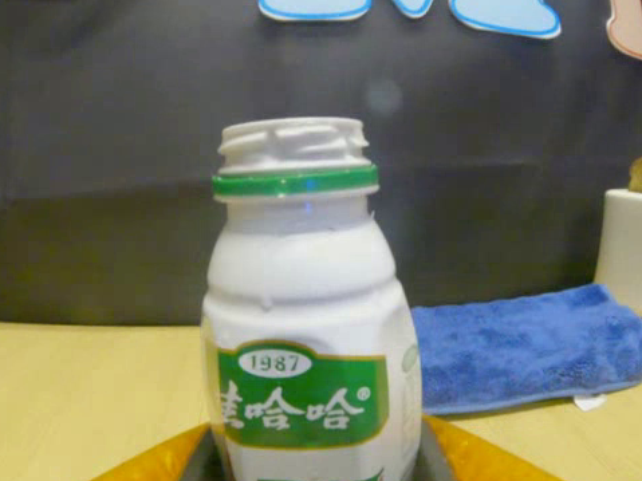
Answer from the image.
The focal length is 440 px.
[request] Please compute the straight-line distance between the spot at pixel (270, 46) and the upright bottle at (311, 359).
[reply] 0.404 m
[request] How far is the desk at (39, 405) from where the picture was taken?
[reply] 0.289 m
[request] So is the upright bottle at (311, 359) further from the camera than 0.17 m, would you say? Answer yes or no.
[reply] no
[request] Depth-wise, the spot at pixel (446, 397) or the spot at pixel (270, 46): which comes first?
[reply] the spot at pixel (446, 397)
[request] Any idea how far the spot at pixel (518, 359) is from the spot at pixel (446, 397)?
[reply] 0.072 m
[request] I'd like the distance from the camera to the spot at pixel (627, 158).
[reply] 0.495 m
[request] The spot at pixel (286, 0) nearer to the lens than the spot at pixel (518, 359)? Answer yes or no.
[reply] no
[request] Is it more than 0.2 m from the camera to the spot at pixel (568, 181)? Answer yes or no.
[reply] yes
